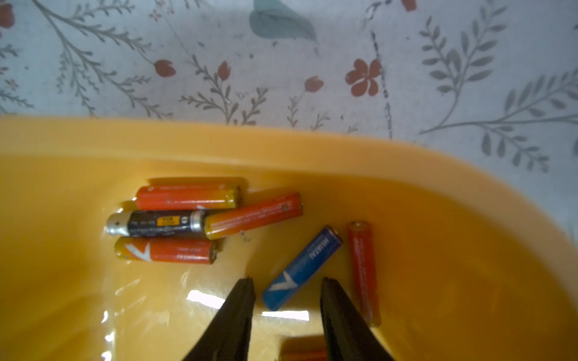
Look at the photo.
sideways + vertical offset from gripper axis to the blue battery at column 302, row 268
right: 0.7 centimeters, then up: 1.1 centimeters
